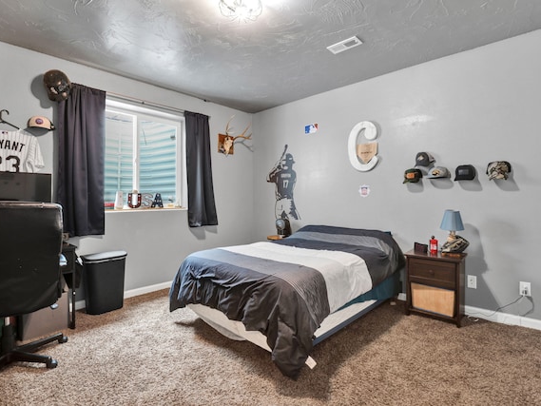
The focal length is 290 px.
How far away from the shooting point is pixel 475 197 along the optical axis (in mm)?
2753

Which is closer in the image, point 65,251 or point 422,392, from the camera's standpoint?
point 422,392

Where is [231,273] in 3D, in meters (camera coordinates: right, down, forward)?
(-0.29, 0.53, 2.21)

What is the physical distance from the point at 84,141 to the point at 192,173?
129 cm

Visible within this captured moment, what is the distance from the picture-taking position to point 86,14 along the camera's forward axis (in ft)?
7.54

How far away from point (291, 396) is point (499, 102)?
303 centimetres

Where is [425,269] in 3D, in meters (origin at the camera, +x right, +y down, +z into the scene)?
(1.48, 0.63, 2.72)

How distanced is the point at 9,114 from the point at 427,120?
410 centimetres

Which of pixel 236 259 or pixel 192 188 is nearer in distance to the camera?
pixel 236 259

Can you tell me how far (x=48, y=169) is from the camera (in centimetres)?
300

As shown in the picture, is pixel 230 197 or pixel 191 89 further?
pixel 230 197

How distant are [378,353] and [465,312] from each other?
4.32ft

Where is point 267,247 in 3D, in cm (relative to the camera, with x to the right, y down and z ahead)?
(-3, 47, 308)

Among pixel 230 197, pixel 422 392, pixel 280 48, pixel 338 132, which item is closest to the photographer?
pixel 422 392

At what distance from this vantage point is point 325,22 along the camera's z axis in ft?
7.72

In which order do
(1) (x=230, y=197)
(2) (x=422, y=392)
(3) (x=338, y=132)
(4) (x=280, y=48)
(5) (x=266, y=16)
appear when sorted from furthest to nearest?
(1) (x=230, y=197)
(3) (x=338, y=132)
(4) (x=280, y=48)
(5) (x=266, y=16)
(2) (x=422, y=392)

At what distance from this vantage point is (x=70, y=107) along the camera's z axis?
3075 mm

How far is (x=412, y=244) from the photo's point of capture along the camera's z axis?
125 inches

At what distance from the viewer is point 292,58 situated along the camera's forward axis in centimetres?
298

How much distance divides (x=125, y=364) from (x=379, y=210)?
2878 millimetres

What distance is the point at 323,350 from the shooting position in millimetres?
2182

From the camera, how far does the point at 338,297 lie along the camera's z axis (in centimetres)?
222

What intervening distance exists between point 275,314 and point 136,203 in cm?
255
